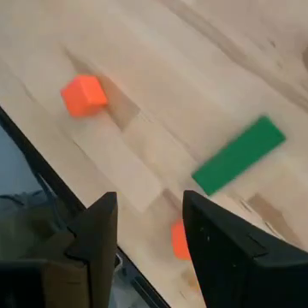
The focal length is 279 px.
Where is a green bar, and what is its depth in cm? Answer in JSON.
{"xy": [239, 154], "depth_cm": 22.7}
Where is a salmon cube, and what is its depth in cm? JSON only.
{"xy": [83, 94], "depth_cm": 26.6}
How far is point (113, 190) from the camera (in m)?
0.301
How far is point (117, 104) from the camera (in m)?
0.282
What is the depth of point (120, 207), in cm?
30.0
